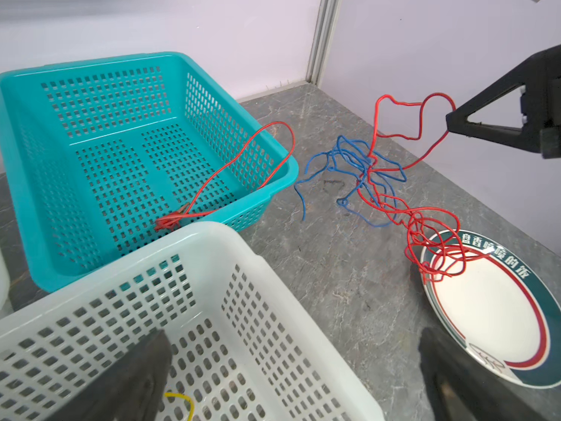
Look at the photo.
Answer this for the image: the spot at pixel (x=460, y=54) closer to the camera than the spot at pixel (x=235, y=401)? (yes/no)

No

Check whether the distance from the camera to the spot at pixel (x=472, y=172) is below 70 centimetres. (yes/no)

Yes

From the spot at pixel (x=446, y=66), how far is the spot at pixel (x=235, y=401)?

Approximately 63 centimetres

Estimate depth: the spot at pixel (x=419, y=60).

Approximately 52 centimetres

Which has the larger distance to the camera, the spot at pixel (x=446, y=66) or the spot at pixel (x=17, y=61)?

The spot at pixel (x=446, y=66)

Camera-to-spot at pixel (x=193, y=144) range?

Approximately 46 centimetres

Quick check: how far is the spot at pixel (x=460, y=54) from the spot at pixel (x=419, y=60)?

Approximately 8 centimetres

